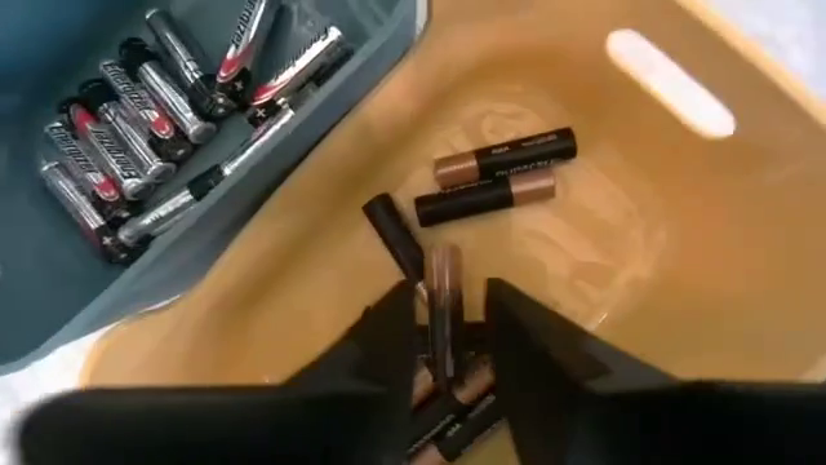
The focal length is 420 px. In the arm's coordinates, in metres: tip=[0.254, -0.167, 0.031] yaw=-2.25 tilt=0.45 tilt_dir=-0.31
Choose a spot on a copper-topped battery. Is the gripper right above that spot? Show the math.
Copper-topped battery: pixel (443, 304)
Where the gripper would land: (457, 294)
Offset right in the picture ≈ -0.004 m
Offset up in the picture ≈ -0.003 m
Picture right, in the arm's axes = (cos(yaw), sin(yaw)) = (cos(-2.25), sin(-2.25)) = (-0.628, -0.778)
Picture up, in the arm's axes = (-sin(yaw), cos(yaw)) = (0.778, -0.628)
Move = offset right × picture right + offset up × picture up = -0.004 × (-0.628, -0.778) + (-0.003) × (0.778, -0.628) = (0.000, 0.005) m
Goal = tip + move = (0.254, -0.167) + (0.000, 0.005) = (0.254, -0.162) m
Length of the move = √(0.000² + 0.005²) = 0.005 m
Lined up (within 0.02 m)? 0.005 < 0.02, so yes
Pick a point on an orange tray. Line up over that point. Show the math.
Orange tray: pixel (671, 246)
Where the gripper would land: (457, 294)
Offset right in the picture ≈ 0.063 m
Offset up in the picture ≈ 0.015 m
Picture right, in the arm's axes = (cos(yaw), sin(yaw)) = (cos(-2.25), sin(-2.25)) = (-0.628, -0.778)
Picture up, in the arm's axes = (-sin(yaw), cos(yaw)) = (0.778, -0.628)
Move = offset right × picture right + offset up × picture up = 0.063 × (-0.628, -0.778) + 0.015 × (0.778, -0.628) = (-0.028, -0.058) m
Goal = tip + move = (0.254, -0.167) + (-0.028, -0.058) = (0.226, -0.225) m
Length of the move = √((-0.028)² + (-0.058)²) = 0.064 m
Lined up already (within 0.02 m)? 0.064 ≥ 0.02, so no
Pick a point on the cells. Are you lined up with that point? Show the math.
Cells: pixel (497, 168)
Where the gripper would land: (457, 294)
Offset right in the picture ≈ 0.013 m
Offset up in the picture ≈ 0.038 m
Picture right, in the arm's axes = (cos(yaw), sin(yaw)) = (cos(-2.25), sin(-2.25)) = (-0.628, -0.778)
Picture up, in the arm's axes = (-sin(yaw), cos(yaw)) = (0.778, -0.628)
Move = offset right × picture right + offset up × picture up = 0.013 × (-0.628, -0.778) + 0.038 × (0.778, -0.628) = (0.021, -0.034) m
Goal = tip + move = (0.254, -0.167) + (0.021, -0.034) = (0.275, -0.201) m
Length of the move = √(0.021² + (-0.034)²) = 0.040 m
Lined up (within 0.02 m)? 0.040 ≥ 0.02, so no
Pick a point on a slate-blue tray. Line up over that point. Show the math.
Slate-blue tray: pixel (194, 258)
Where the gripper would land: (457, 294)
Offset right in the picture ≈ -0.061 m
Offset up in the picture ≈ 0.011 m
Picture right, in the arm's axes = (cos(yaw), sin(yaw)) = (cos(-2.25), sin(-2.25)) = (-0.628, -0.778)
Picture up, in the arm's axes = (-sin(yaw), cos(yaw)) = (0.778, -0.628)
Move = offset right × picture right + offset up × picture up = -0.061 × (-0.628, -0.778) + 0.011 × (0.778, -0.628) = (0.047, 0.041) m
Goal = tip + move = (0.254, -0.167) + (0.047, 0.041) = (0.301, -0.126) m
Length of the move = √(0.047² + 0.041²) = 0.062 m
Lined up already (within 0.02 m)? 0.062 ≥ 0.02, so no
